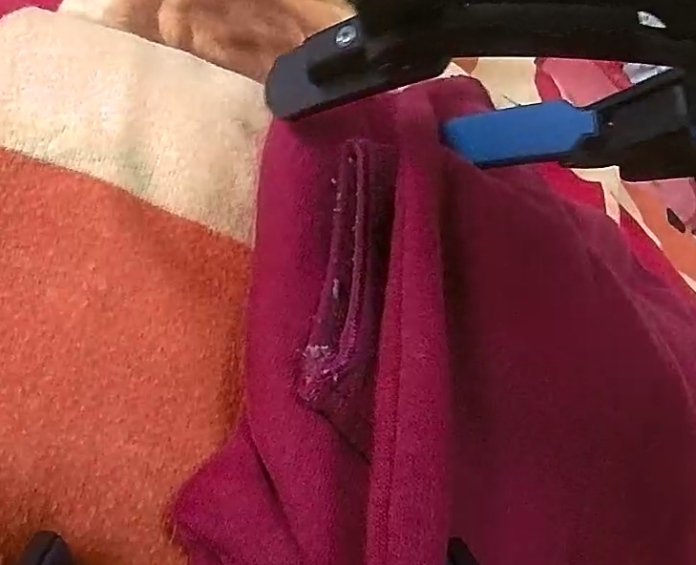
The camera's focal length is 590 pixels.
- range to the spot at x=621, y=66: 89.2 cm
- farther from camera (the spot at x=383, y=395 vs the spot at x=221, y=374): The spot at x=221, y=374
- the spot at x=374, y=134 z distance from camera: 15.7 cm
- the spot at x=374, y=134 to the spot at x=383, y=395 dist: 7.8 cm
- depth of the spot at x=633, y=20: 9.9 cm
